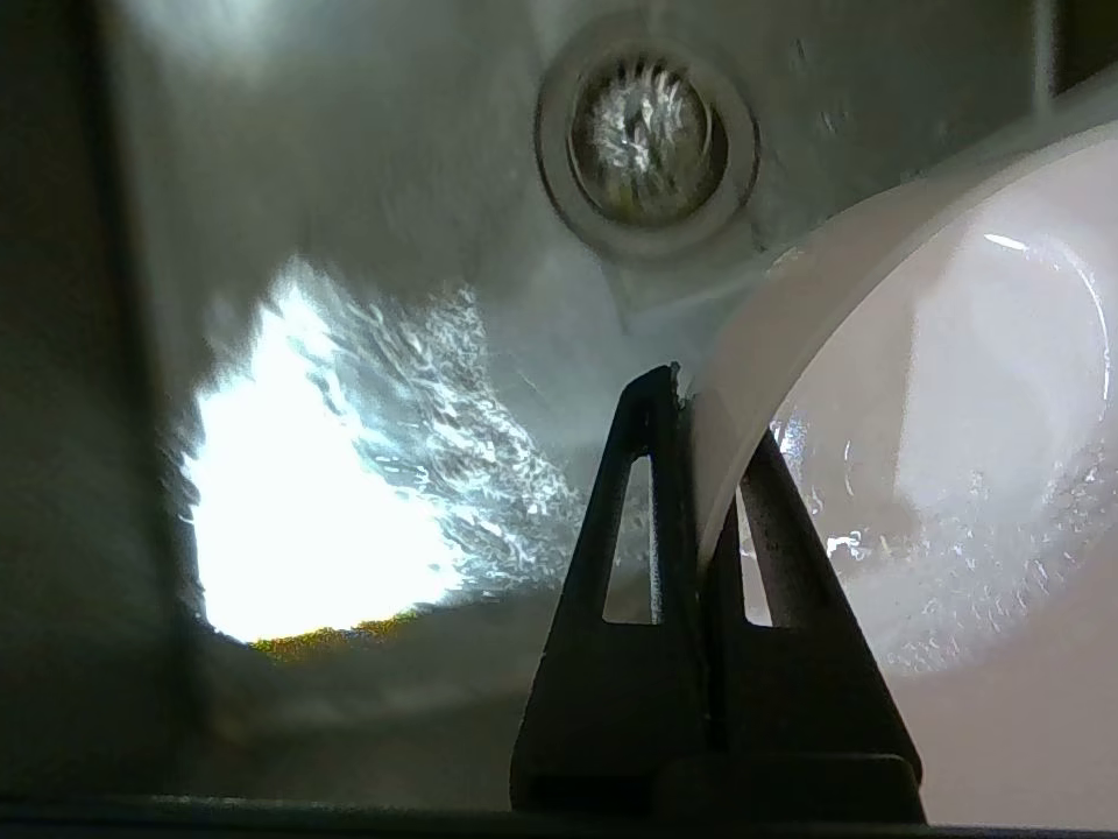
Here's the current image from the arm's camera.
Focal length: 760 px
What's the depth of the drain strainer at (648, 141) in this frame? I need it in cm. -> About 36.9 centimetres from the camera.
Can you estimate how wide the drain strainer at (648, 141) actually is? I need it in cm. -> I'd say 11.2 centimetres.
